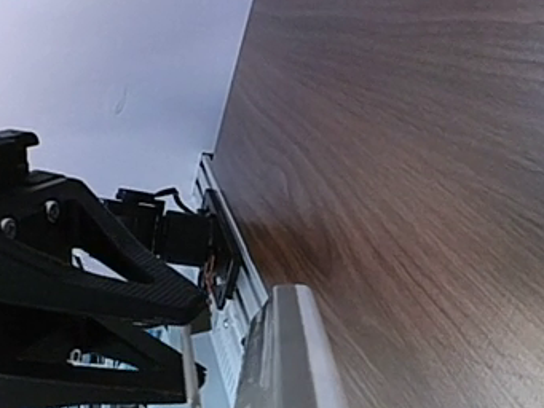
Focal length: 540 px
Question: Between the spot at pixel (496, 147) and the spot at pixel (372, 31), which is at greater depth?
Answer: the spot at pixel (372, 31)

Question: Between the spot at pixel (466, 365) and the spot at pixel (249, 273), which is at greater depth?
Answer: the spot at pixel (249, 273)

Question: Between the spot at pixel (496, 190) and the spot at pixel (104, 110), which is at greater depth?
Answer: the spot at pixel (104, 110)

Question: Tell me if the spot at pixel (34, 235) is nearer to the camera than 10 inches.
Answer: yes

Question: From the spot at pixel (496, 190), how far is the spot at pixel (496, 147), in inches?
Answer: 0.8 inches

